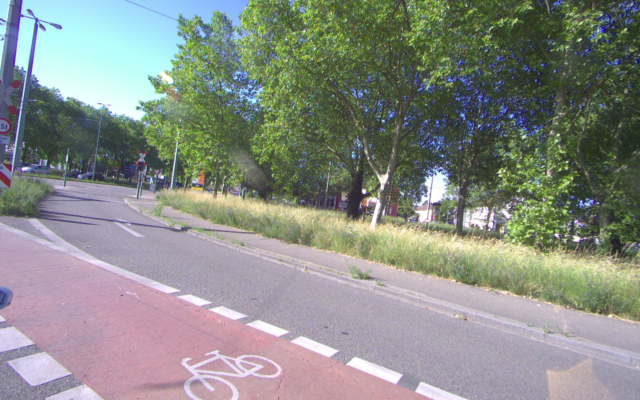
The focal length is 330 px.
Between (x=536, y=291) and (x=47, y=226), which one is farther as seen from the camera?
(x=47, y=226)

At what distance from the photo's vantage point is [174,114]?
22.4 m

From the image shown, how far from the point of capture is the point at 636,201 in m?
16.1

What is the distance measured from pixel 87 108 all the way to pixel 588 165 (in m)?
92.6

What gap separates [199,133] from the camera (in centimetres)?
2587

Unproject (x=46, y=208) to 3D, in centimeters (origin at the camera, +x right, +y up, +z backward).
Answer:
(-1143, 1, -1367)

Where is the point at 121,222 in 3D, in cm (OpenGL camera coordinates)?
(-779, -50, -1285)

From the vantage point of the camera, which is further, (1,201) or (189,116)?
(189,116)

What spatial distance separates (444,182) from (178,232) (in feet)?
148

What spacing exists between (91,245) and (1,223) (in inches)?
139

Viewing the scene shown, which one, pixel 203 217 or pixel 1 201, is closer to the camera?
pixel 1 201

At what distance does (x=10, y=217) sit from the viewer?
10067 mm

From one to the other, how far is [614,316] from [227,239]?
33.6 feet

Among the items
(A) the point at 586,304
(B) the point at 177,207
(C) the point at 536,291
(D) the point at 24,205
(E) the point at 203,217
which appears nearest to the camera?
(A) the point at 586,304

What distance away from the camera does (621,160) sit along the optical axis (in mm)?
15249

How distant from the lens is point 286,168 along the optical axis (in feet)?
98.5

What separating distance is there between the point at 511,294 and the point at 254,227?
9.26 m

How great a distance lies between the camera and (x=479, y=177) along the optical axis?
29.1 m

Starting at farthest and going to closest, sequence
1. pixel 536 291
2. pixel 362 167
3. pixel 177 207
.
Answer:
pixel 362 167 > pixel 177 207 > pixel 536 291

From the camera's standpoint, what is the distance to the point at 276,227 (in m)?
12.5

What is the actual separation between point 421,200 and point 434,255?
46521mm

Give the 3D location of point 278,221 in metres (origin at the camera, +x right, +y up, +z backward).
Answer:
(-1.58, -0.45, -12.06)

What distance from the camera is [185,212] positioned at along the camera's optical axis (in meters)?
18.6
